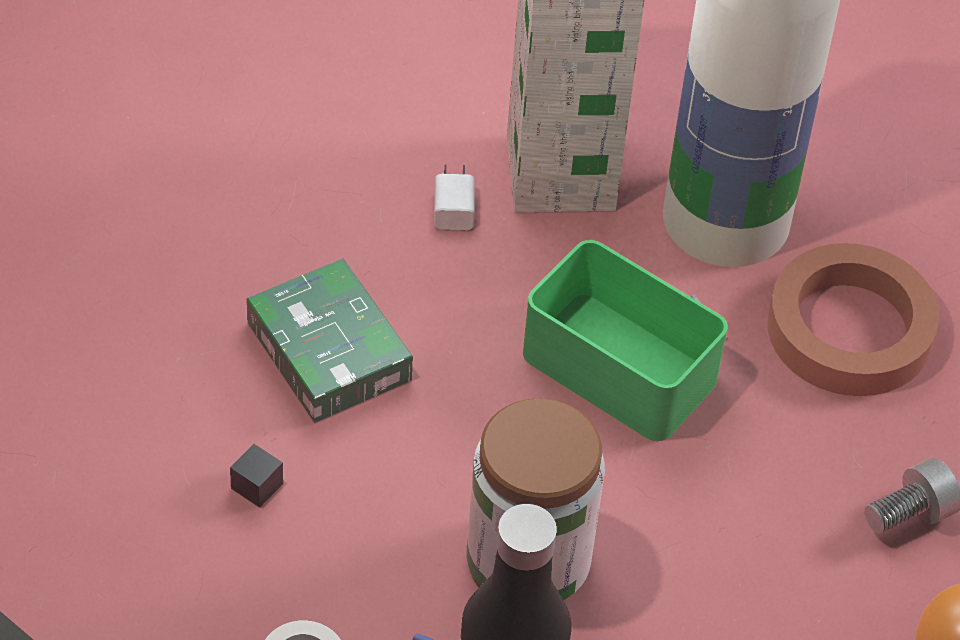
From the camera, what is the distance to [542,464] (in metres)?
1.509

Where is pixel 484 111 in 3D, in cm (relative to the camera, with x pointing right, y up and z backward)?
(0.3, 14.7, -184.5)

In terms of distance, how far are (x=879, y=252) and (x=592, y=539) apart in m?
0.324

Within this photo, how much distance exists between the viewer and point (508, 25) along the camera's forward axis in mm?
1899

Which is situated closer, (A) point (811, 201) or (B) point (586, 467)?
(B) point (586, 467)

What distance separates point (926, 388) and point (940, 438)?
40 mm

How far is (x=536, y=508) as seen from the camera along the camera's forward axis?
1357 millimetres

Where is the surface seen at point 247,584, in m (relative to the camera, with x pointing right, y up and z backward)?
(-0.142, -0.161, -1.591)

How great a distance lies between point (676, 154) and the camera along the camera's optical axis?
5.674 ft

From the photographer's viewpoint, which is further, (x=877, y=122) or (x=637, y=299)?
(x=877, y=122)

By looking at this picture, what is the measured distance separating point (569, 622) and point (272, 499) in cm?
28.2

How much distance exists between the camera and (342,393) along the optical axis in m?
1.661

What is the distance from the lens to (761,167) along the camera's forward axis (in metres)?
1.689

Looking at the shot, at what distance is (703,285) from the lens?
1756mm

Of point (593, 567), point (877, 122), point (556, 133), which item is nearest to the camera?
point (593, 567)

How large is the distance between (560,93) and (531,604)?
435mm

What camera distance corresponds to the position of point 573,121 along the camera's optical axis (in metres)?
1.718
